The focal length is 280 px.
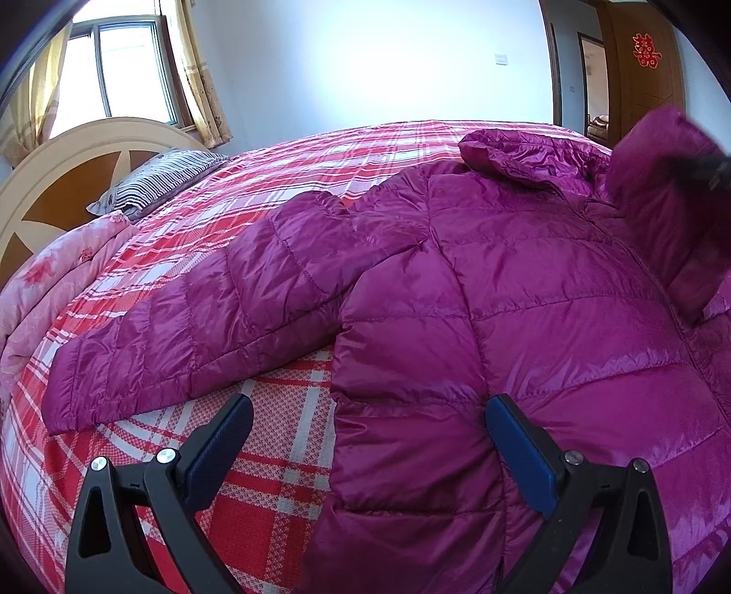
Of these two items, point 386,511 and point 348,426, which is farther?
point 348,426

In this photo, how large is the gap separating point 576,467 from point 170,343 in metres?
0.235

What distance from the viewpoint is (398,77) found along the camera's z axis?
151.6cm

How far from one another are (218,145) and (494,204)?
6.420 ft

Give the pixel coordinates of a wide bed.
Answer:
[283,151]

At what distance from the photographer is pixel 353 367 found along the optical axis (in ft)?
0.431

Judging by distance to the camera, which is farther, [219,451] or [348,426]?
[348,426]

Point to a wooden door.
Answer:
(640, 77)

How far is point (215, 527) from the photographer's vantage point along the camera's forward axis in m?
0.089

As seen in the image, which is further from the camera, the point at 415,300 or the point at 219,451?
the point at 415,300

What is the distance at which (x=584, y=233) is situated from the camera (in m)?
0.175

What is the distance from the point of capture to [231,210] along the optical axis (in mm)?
415

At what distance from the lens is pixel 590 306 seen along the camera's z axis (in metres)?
0.123

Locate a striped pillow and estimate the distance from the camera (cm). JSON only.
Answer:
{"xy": [160, 181], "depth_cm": 76.6}

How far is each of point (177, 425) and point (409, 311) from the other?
0.155 meters

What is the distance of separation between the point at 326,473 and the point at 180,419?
102 mm

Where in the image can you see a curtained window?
(123, 68)

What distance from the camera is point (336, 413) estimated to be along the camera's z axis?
0.126m

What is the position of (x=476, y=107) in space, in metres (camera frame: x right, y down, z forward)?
(0.819, -1.535, 1.590)

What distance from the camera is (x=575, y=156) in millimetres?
267

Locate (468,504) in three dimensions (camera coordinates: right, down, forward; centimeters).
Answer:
(3.7, 7.1, 8.1)

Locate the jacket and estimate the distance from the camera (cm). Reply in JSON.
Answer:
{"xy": [525, 297], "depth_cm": 14.0}
